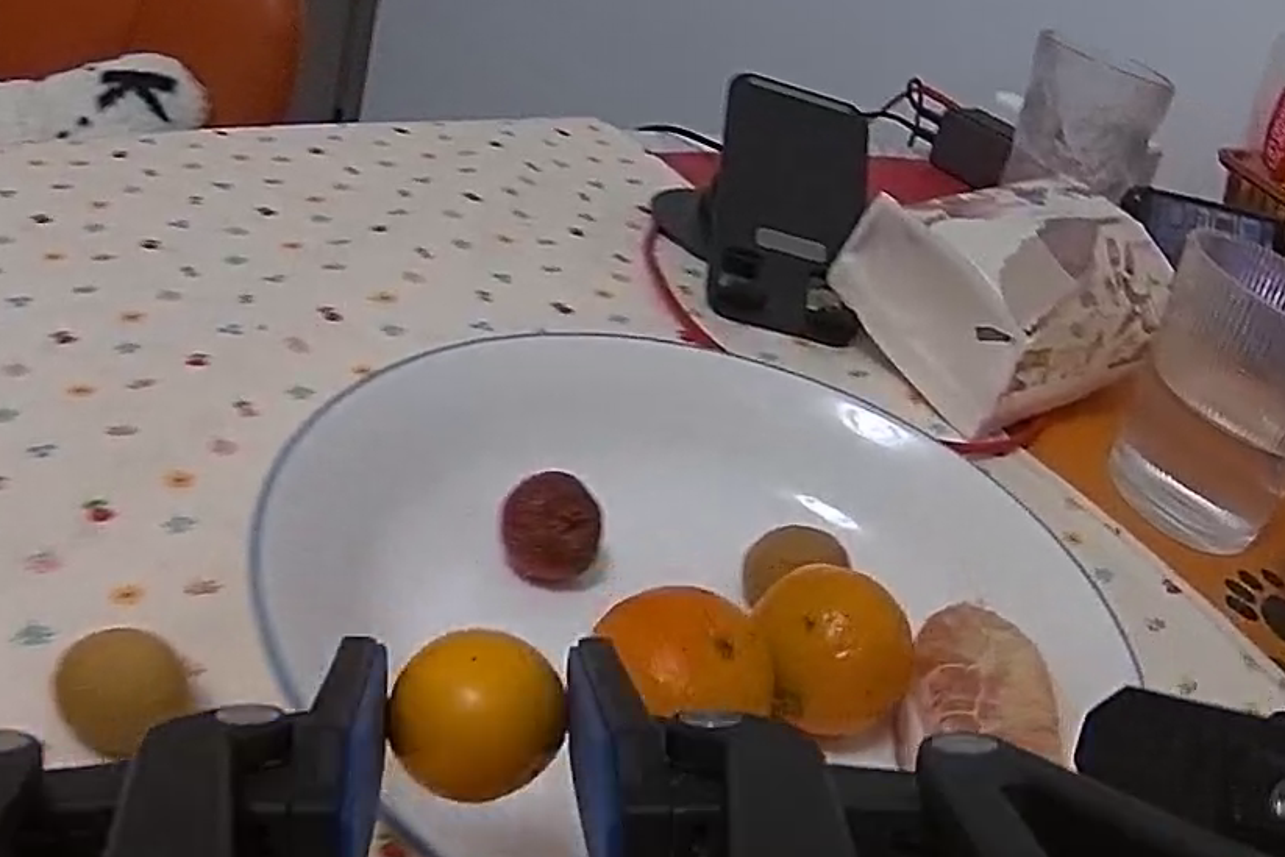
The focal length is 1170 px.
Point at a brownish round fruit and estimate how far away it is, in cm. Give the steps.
Location: (551, 520)
Endpoints: (551, 470), (551, 586)
Apparent span = 586 - 470 = 116 px
Real span ≈ 2.8 cm
Distance = focal length · real span / apparent span = 1170 · 2.8 / 116 = 28.2 cm
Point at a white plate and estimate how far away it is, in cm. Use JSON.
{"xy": [698, 450], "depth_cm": 31.9}
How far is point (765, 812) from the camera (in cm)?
8.6
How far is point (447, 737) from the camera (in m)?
0.136
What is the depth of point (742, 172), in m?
0.461
